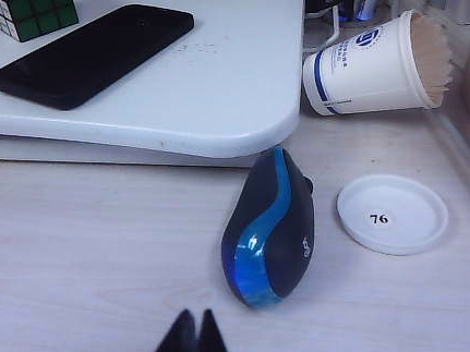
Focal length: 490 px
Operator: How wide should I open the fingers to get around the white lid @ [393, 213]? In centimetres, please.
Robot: 7.1 centimetres
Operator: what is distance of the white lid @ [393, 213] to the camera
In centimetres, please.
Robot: 32.7 centimetres
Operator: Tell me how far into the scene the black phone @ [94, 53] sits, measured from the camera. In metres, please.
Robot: 0.393 metres
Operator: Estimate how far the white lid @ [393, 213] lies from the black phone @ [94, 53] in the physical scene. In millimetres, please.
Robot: 254 millimetres
